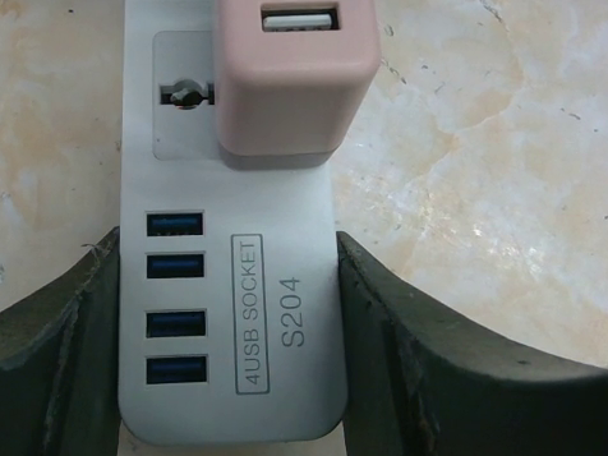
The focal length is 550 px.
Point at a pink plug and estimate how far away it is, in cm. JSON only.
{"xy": [298, 27], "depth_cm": 8.9}
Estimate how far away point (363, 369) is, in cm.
10.9
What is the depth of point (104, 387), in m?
0.108
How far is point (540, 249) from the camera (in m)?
0.156
